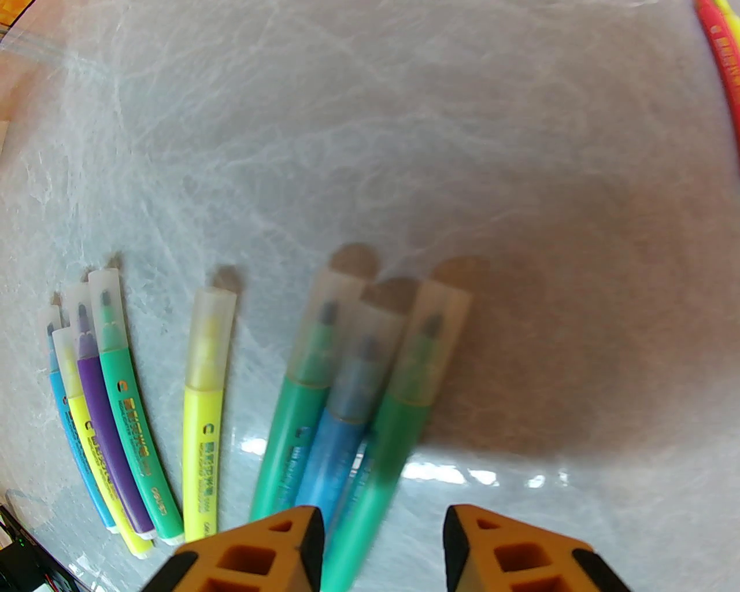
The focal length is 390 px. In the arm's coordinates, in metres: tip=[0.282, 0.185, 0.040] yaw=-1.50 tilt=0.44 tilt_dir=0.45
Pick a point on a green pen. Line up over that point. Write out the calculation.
Green pen: at (390, 463)
Spot straight below the gripper: (395, 469)
Error right in the image ~ -0.001 m
Error up in the image ~ 0.002 m
Image right, in the arm's axes = (cos(yaw), sin(yaw)) = (cos(-1.50), sin(-1.50)) = (0.071, -0.997)
Image up, in the arm's axes = (-sin(yaw), cos(yaw)) = (0.997, 0.071)
Move = error right * image right + error up * image up = -0.001 * (0.071, -0.997) + 0.002 * (0.997, 0.071) = (0.002, 0.001) m
Goal = tip + move = (0.282, 0.185) + (0.002, 0.001) = (0.284, 0.186) m
Distance to move = sqrt(0.002**2 + 0.001**2) = 0.002 m
Already lined up (within 0.02 m)? 0.002 < 0.02, so yes
